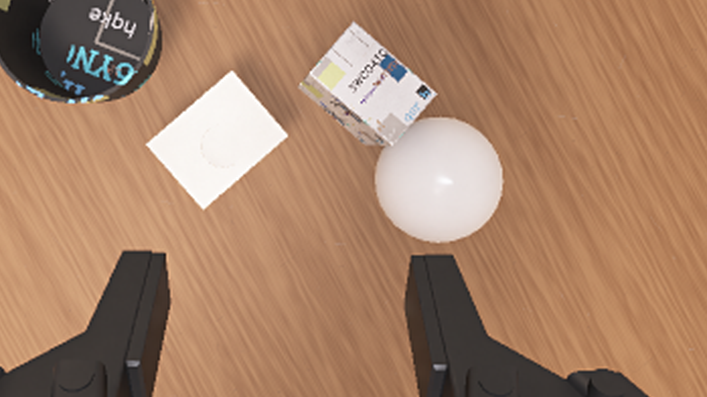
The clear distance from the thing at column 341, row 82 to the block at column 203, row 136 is 0.025 meters.
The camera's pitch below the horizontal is 80°.
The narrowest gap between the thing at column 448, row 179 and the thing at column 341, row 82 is 0.005 meters.
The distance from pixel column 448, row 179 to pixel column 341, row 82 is 0.077 meters.
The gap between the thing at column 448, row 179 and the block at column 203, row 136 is 0.053 meters.
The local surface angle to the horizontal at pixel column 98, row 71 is 0°.
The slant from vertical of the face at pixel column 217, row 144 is 89°.
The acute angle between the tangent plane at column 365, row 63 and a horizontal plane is 0°.
